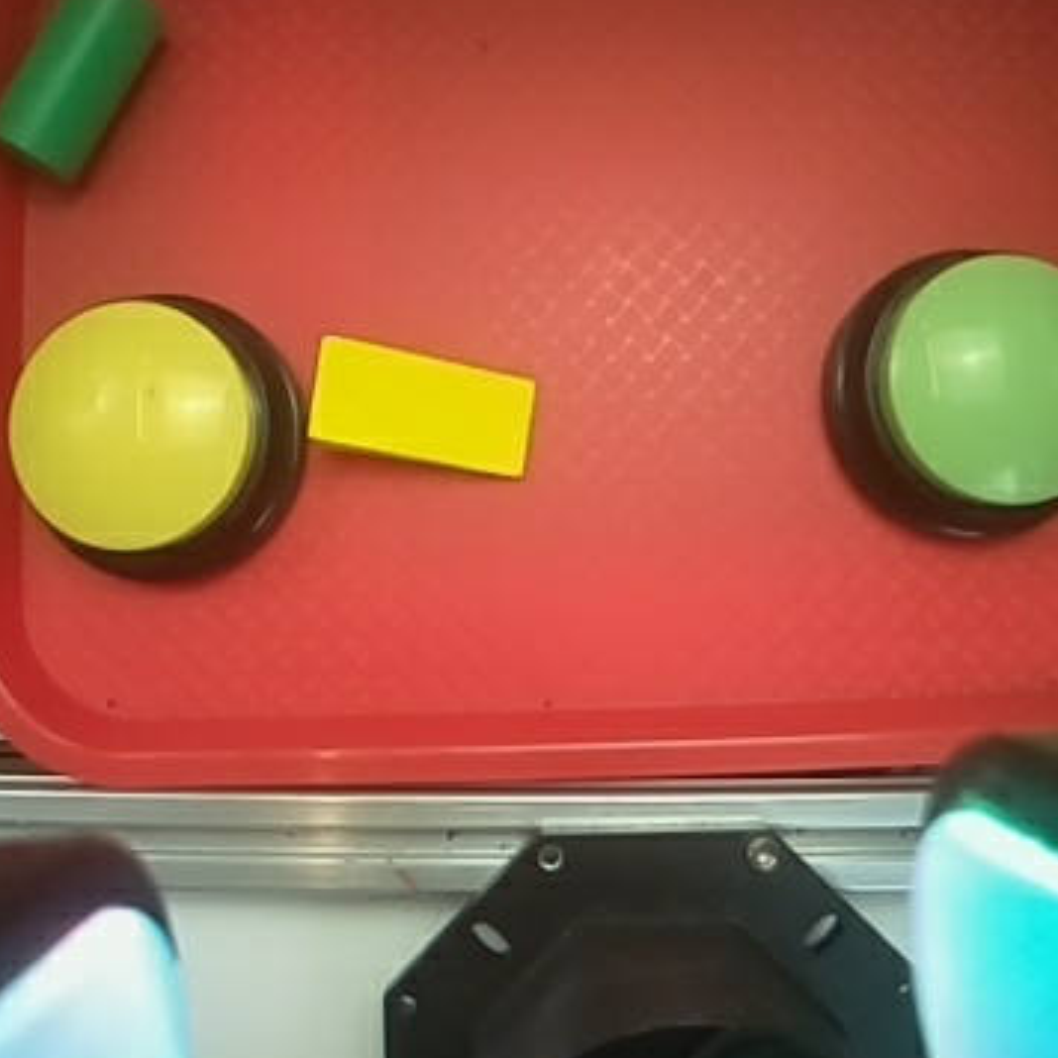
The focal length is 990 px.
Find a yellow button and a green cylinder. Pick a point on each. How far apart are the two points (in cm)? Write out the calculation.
Yellow button: at (135, 405), depth ≈ 26.7 cm
Green cylinder: at (81, 69), depth ≈ 28.1 cm
Gap in the image plane ≈ 10.6 cm
Depth gap = 28.1 - 26.7 = 1.4 cm
Total distance = √(gap in the image plane² + depth gap²) = √(10.6² + 1.4²) = 10.7 cm
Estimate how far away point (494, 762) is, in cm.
28.4
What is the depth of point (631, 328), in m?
0.300
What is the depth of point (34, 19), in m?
0.304
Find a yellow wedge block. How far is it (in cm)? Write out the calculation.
Position in the image: (384, 399)
Opposite edges: (317, 388), (531, 427)
Size in pixels = √((531 - 317)² + (427 - 388)²) = 218 px
Physical size ≈ 6.3 cm
Distance = focal length × physical size / size in pixels = 990 × 6.3 / 218 = 28.6 cm
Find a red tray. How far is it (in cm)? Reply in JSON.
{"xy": [583, 108], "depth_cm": 30.5}
